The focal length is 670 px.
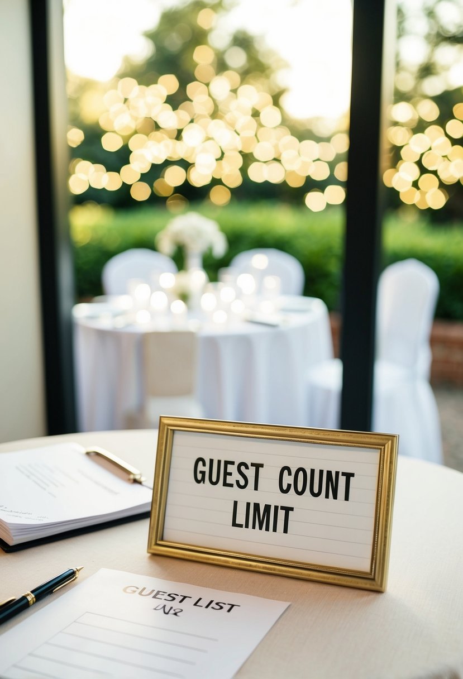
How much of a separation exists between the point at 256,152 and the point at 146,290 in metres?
6.61

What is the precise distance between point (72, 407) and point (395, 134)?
6.28 metres

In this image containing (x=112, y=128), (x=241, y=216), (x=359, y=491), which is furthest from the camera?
(x=112, y=128)

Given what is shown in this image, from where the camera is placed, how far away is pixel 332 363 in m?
3.59

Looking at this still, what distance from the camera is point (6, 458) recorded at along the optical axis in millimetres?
1098

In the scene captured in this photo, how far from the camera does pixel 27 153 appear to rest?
2.78m

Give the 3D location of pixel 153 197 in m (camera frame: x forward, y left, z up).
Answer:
(10.48, 1.22, 2.22)

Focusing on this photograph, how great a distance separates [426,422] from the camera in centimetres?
323

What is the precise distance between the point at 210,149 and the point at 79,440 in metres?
8.75

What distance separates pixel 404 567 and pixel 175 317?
96.2 inches

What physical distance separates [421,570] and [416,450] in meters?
2.49

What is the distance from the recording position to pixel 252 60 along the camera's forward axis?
946 cm

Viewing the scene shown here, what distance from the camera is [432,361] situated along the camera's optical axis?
563 centimetres

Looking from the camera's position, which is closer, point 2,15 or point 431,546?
point 431,546

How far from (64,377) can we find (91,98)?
8381mm

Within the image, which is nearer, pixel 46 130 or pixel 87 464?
pixel 87 464

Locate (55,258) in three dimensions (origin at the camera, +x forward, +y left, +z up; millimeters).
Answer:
(2883, 758, 348)

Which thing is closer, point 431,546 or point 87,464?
point 431,546

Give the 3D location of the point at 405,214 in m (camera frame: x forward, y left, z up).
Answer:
(8.08, -2.10, 1.51)

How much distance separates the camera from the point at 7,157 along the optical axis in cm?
266

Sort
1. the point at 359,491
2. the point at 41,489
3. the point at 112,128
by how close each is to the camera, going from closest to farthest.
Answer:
the point at 359,491 → the point at 41,489 → the point at 112,128

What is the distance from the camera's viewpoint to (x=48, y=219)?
2.86m

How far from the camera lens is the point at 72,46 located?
25.9 feet
